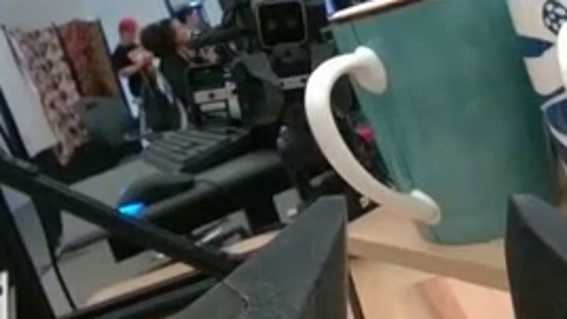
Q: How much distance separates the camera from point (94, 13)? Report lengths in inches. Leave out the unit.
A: 203.2
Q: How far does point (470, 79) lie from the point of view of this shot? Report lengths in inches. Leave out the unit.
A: 11.3
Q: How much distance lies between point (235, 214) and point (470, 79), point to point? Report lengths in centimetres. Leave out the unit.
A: 81.5
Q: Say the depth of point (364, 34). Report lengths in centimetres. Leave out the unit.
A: 29.7
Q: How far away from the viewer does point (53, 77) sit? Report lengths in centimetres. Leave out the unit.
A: 451.8
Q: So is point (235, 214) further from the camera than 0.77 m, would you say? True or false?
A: true
